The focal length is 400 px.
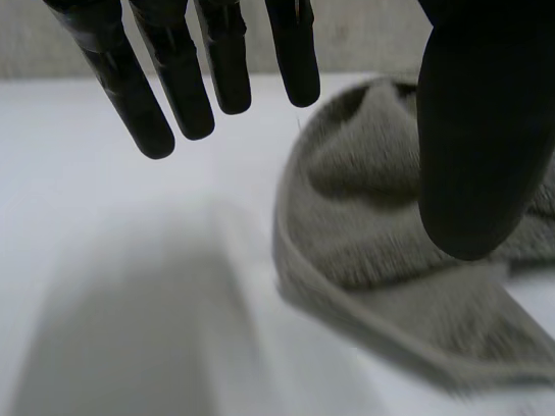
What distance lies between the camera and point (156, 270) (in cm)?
35.6

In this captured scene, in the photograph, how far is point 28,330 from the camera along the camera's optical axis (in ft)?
0.98

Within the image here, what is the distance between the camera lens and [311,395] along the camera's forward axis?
0.28 m

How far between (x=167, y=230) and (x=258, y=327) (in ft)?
0.45

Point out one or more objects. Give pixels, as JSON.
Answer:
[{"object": "towel", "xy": [373, 252]}]

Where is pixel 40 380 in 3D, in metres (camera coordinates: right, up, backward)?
(-0.158, -0.116, -0.273)

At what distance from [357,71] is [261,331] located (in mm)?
609

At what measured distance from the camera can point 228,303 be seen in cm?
33.7

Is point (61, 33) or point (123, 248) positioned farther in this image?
point (61, 33)

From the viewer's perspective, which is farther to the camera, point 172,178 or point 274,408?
point 172,178

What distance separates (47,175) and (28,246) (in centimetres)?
10.4

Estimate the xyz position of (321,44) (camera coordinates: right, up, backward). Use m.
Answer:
(0.082, 0.301, -0.728)

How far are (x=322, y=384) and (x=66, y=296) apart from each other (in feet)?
0.70

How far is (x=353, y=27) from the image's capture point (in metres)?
0.73

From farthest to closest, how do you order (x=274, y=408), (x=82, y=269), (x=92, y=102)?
1. (x=92, y=102)
2. (x=82, y=269)
3. (x=274, y=408)

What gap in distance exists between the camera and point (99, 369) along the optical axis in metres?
0.28

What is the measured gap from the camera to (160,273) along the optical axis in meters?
0.35

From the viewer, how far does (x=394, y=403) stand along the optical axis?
0.28 metres
